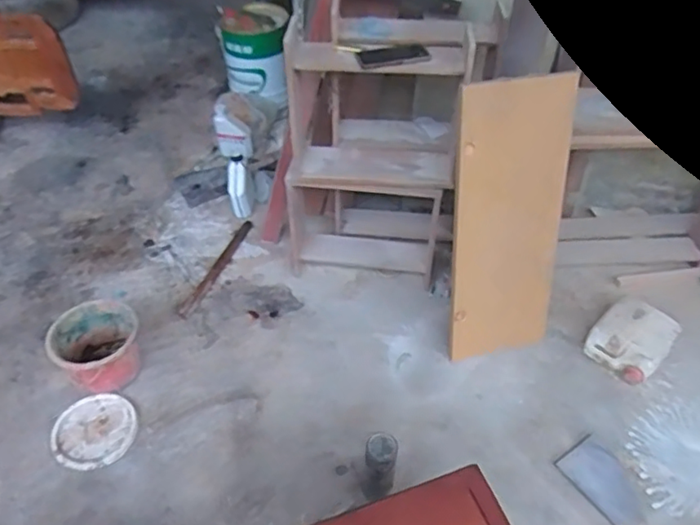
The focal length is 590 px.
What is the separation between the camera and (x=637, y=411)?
1489 millimetres

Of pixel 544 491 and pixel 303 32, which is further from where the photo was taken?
pixel 303 32

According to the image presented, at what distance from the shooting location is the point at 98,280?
5.752 feet

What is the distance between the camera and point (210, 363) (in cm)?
157.7

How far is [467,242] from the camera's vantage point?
1.43m

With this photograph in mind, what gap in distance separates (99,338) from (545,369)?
1.18 meters

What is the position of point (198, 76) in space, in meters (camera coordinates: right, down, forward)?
(-0.586, -0.722, 2.294)

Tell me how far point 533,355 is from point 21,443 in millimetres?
1309

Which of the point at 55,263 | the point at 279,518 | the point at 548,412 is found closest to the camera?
the point at 279,518

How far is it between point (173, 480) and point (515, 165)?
1.06m

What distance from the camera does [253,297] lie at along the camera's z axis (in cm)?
173.4

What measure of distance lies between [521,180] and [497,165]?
76mm

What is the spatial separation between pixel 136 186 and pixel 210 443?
0.99 meters

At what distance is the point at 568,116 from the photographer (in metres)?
1.30

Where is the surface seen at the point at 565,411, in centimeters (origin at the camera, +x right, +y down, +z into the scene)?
(54.2, 37.4, 148.8)

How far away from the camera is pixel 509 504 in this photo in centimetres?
132.9

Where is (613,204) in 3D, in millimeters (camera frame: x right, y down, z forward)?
(861, -191, 1940)

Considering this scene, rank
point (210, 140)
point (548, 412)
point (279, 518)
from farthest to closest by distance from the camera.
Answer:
point (210, 140) → point (548, 412) → point (279, 518)

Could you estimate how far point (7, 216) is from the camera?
6.305ft

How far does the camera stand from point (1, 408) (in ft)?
4.83

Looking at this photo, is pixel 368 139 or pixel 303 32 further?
pixel 303 32

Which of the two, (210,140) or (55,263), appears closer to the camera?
(55,263)

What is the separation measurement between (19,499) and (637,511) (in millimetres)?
1381
